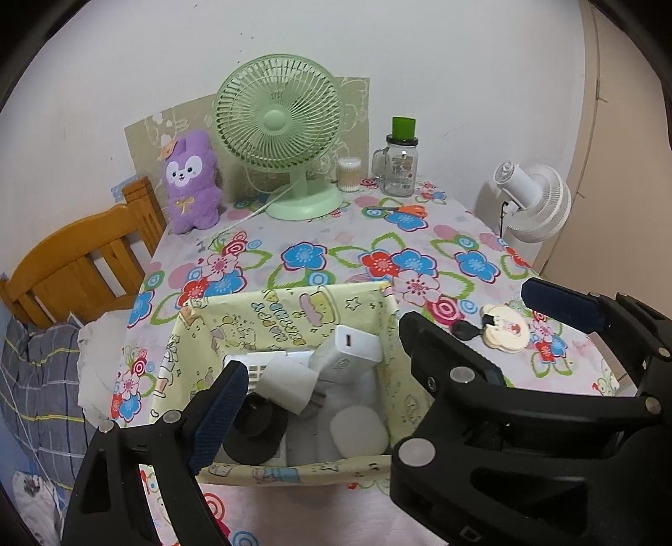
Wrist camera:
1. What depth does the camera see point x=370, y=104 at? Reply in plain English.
Estimated at 0.512 m.
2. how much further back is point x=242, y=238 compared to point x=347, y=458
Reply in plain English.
Point x=242, y=238 sits 0.280 m further back.
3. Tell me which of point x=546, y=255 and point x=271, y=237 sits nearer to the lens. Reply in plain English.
Pretty sure it's point x=271, y=237.
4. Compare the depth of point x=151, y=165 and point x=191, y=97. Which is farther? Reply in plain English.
Probably point x=151, y=165.
